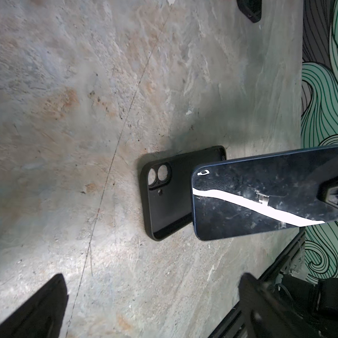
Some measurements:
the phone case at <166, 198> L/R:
right
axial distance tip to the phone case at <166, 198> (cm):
10.7
